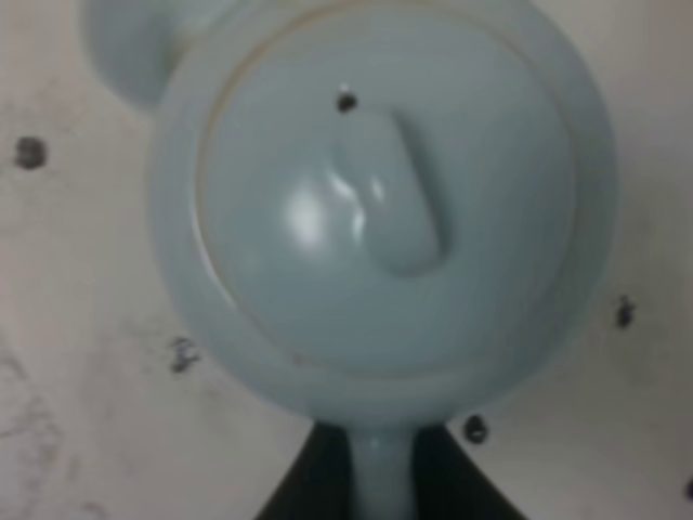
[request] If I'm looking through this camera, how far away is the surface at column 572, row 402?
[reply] 24.9 centimeters
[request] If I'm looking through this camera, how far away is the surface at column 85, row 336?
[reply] 21.9 centimeters
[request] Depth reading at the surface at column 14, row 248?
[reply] 21.5 centimeters
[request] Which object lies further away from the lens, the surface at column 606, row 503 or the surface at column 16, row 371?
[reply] The surface at column 606, row 503
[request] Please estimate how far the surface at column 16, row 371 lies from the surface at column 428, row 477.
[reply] 16.8 centimeters
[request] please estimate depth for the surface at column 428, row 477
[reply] 9.6 centimeters
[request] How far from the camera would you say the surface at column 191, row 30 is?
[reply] 21.5 centimeters
